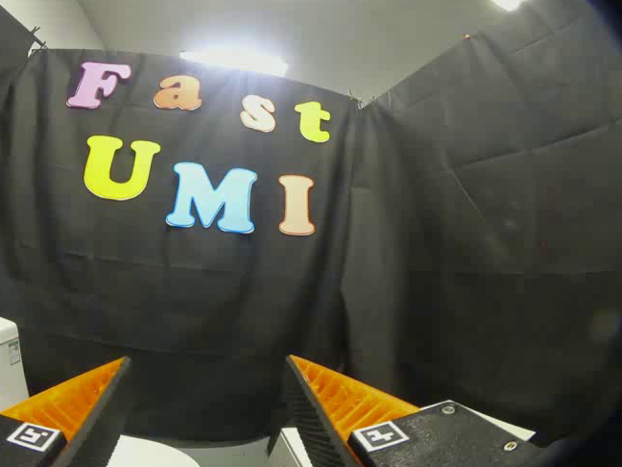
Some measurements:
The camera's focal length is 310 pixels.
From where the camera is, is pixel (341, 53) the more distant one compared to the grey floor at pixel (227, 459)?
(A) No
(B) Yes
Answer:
B
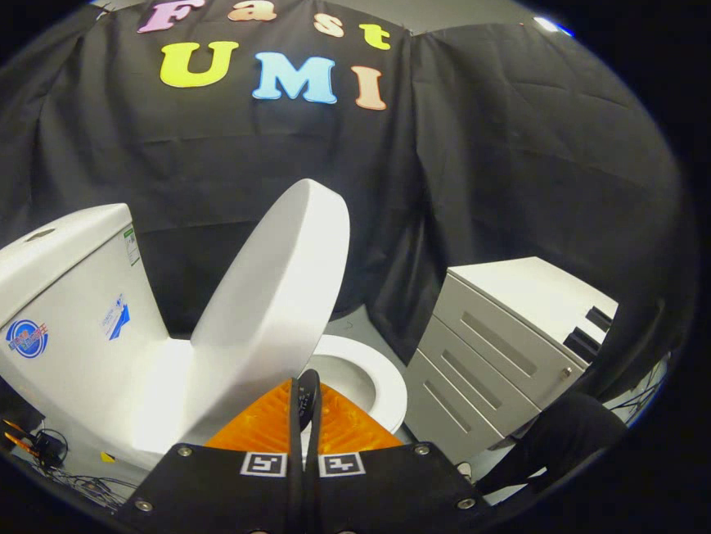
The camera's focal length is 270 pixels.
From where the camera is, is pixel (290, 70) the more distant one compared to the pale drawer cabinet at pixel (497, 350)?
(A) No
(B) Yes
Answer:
B
